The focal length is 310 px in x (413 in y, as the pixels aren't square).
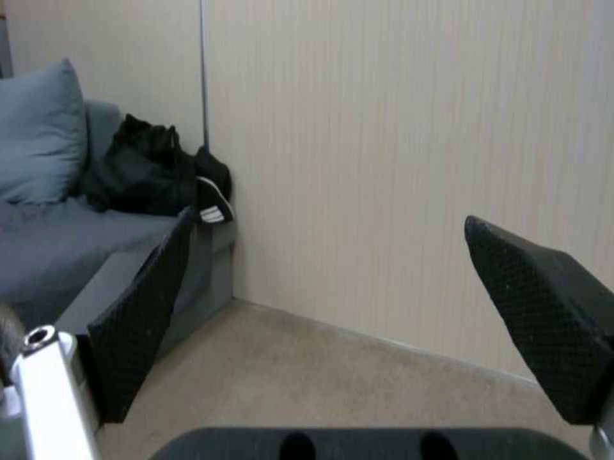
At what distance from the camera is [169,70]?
1150 millimetres

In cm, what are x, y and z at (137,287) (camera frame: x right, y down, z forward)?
(-4.8, 1.1, 8.8)

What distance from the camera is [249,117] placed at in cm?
103.0

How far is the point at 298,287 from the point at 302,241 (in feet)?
0.394

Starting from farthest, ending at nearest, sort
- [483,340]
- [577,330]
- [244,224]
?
[244,224] → [483,340] → [577,330]

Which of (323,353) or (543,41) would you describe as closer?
(543,41)

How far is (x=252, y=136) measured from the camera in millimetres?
1033

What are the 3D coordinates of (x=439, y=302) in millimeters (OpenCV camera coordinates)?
(357, 138, 846)

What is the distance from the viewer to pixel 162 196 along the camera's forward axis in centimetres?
92.9

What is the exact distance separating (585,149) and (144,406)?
1074 millimetres

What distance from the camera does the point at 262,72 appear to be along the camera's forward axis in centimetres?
98.4

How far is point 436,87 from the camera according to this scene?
779 millimetres

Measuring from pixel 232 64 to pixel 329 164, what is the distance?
1.388 feet

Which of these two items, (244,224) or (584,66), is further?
(244,224)

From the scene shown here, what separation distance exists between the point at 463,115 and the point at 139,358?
83.4 cm

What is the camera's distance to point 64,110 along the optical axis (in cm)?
109.6

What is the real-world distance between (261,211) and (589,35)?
0.887 meters

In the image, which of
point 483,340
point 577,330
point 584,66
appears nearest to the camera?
point 577,330

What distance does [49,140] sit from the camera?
1093 millimetres

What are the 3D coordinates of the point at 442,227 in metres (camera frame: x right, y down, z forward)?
(0.353, -0.014, 0.817)

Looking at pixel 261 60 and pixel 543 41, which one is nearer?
pixel 543 41

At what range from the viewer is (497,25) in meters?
0.707

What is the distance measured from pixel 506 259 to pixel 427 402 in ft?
2.379
